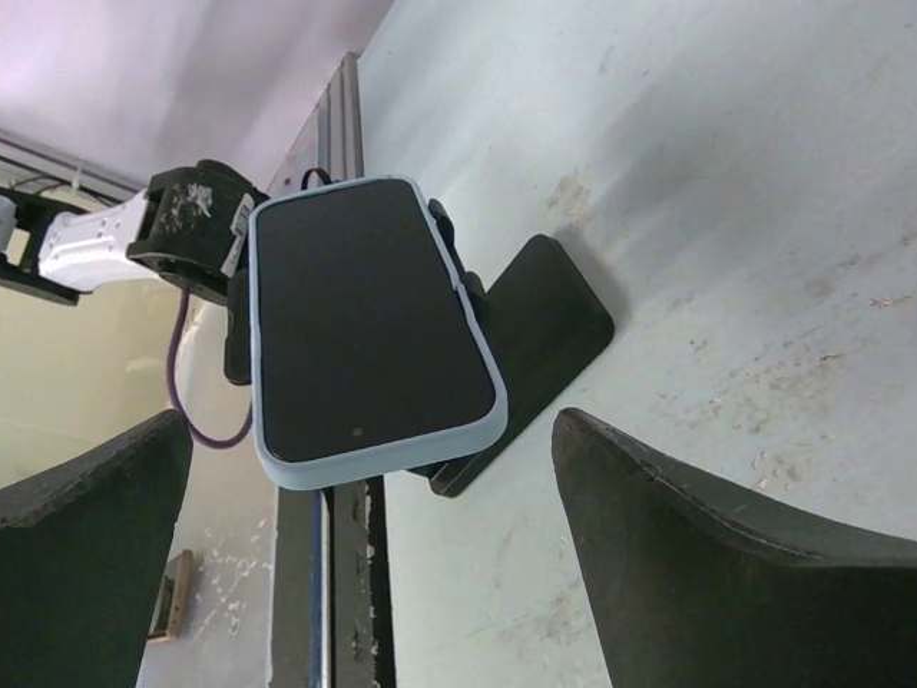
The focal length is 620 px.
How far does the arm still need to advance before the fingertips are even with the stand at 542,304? about 9.6 cm
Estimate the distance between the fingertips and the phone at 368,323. about 6.3 cm
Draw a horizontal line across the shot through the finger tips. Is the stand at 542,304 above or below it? above
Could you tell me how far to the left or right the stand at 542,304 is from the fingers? 7.3 cm to the right
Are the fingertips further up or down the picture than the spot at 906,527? up
